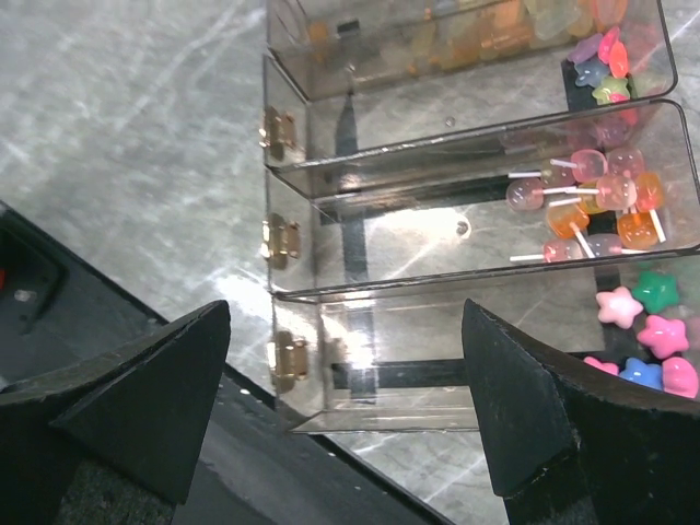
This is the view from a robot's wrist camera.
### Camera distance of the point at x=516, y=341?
102 millimeters

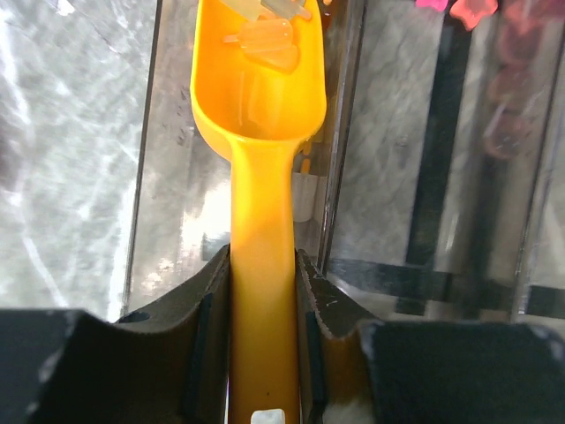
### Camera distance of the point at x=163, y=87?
201 millimeters

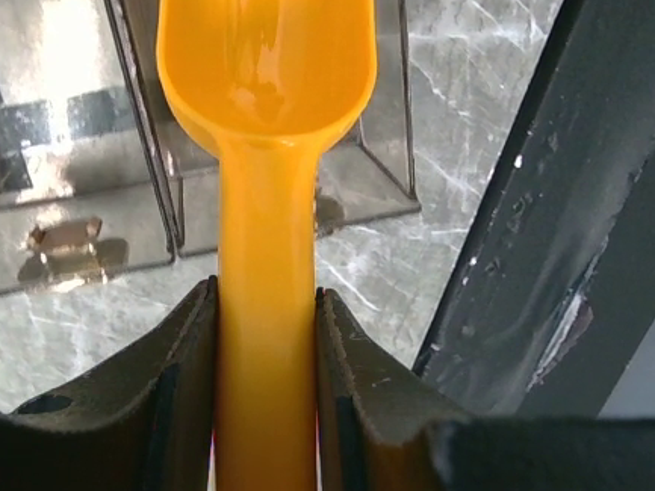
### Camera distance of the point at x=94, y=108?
219 millimeters

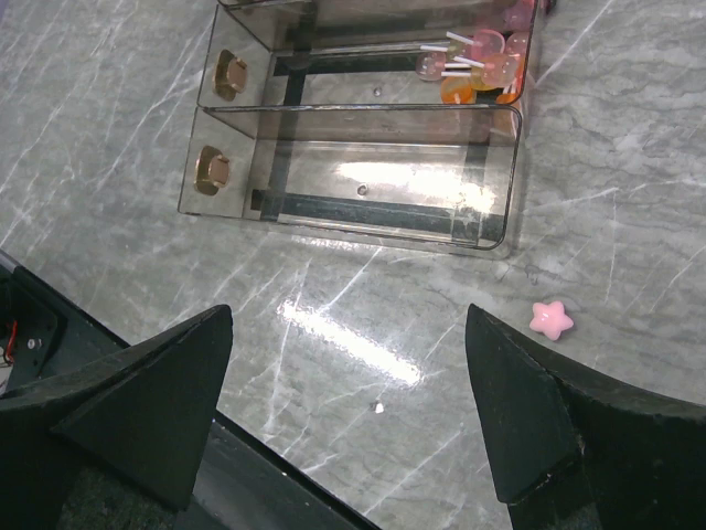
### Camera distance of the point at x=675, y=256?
244 millimeters

